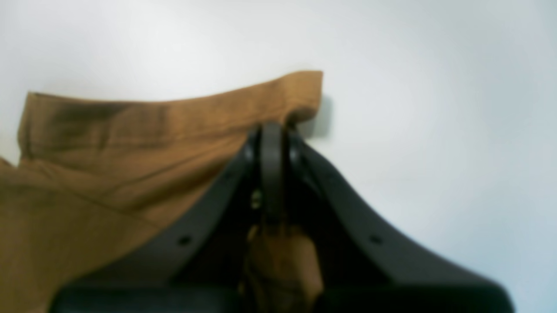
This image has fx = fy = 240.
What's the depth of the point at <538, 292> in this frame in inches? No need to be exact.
The depth is 6 in.
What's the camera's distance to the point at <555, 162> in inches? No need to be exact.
It's 6 in away.
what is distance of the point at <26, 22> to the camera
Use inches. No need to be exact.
5 in or so.
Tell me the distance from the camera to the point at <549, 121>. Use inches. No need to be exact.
6 in or so.
